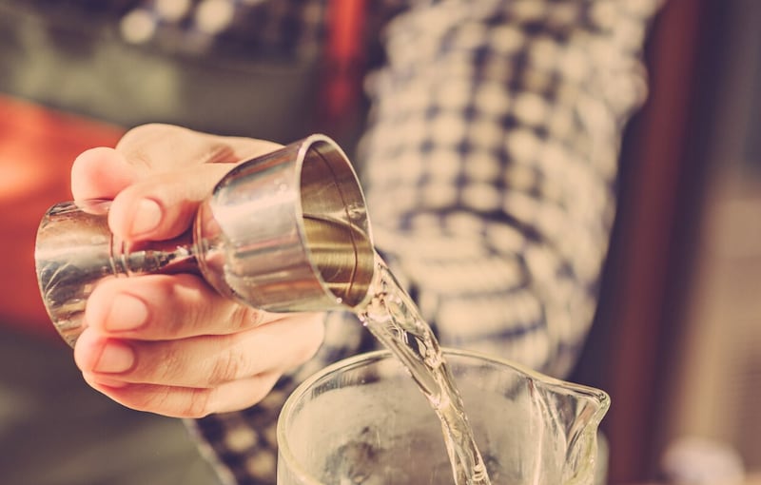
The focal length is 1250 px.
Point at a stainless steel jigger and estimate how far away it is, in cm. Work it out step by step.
Location: (229, 241)
Edge pixels: (38, 269), (366, 218)
Apparent size = √((366 − 38)² + (269 − 218)²) = 332 px
True size ≈ 8.0 cm
Distance = focal length × true size / apparent size = 1250 × 8.0 / 332 = 30.1 cm
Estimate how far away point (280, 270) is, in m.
0.29
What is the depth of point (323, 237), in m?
0.32
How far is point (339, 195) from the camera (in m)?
0.32
